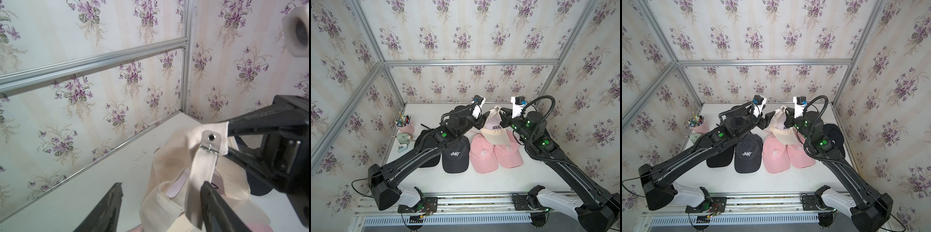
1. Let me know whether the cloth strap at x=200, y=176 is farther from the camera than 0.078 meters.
yep
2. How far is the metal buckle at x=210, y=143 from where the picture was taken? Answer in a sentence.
I'd say 0.117 meters.
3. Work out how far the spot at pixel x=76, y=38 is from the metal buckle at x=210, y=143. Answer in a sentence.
I'd say 0.494 meters.
